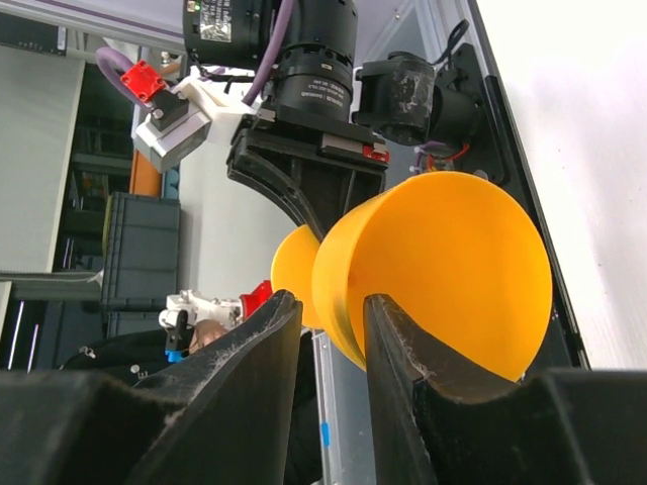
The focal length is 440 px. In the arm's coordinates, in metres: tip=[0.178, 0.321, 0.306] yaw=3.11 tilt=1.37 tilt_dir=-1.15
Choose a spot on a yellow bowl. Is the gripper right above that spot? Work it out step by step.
Yellow bowl: at (436, 245)
Where the gripper would land: (467, 300)
Gap right in the image ≈ -0.001 m
Gap up in the image ≈ 0.022 m
Image right, in the arm's axes = (cos(yaw), sin(yaw)) = (cos(3.11), sin(3.11)) = (-1.000, 0.032)
Image up, in the arm's axes = (-sin(yaw), cos(yaw)) = (-0.032, -1.000)
Move = gap right · image right + gap up · image up = -0.001 · (-1.000, 0.032) + 0.022 · (-0.032, -1.000) = (0.000, -0.022) m
New position = tip + move = (0.178, 0.321) + (0.000, -0.022) = (0.178, 0.299) m
Distance to move = √(0.000² + (-0.022)²) = 0.022 m
Lined up (within 0.02 m)? 0.022 ≥ 0.02, so no
